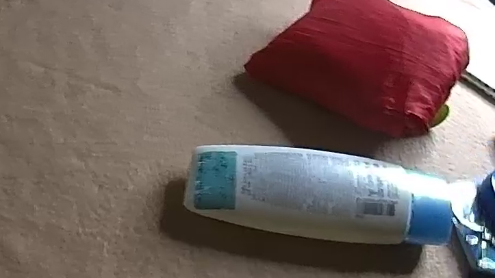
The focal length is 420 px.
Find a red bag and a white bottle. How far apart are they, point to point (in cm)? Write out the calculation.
Red bag: at (384, 65), depth ≈ 21.9 cm
White bottle: at (319, 194), depth ≈ 19.8 cm
Gap in the image plane ≈ 8.9 cm
Depth gap = 21.9 - 19.8 = 2.1 cm
Total distance = √(gap in the image plane² + depth gap²) = √(8.9² + 2.1²) = 9.1 cm
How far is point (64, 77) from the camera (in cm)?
25.8
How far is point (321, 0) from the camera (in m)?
0.26
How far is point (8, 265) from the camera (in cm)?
19.6
